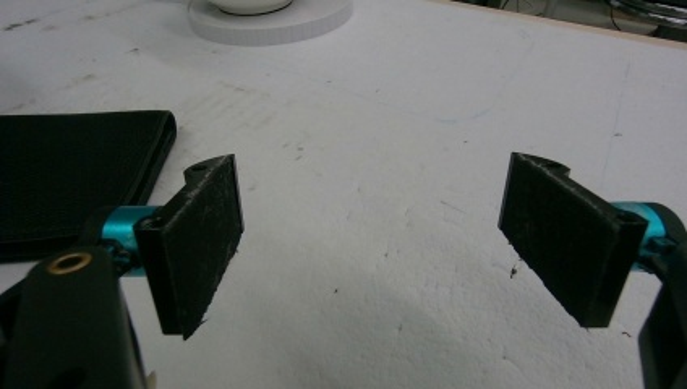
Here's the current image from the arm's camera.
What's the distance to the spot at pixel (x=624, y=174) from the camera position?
187 millimetres
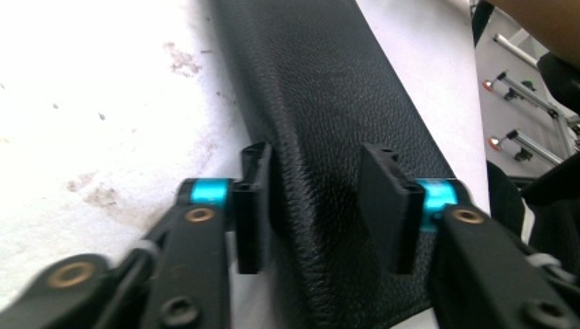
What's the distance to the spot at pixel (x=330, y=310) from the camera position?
81 millimetres
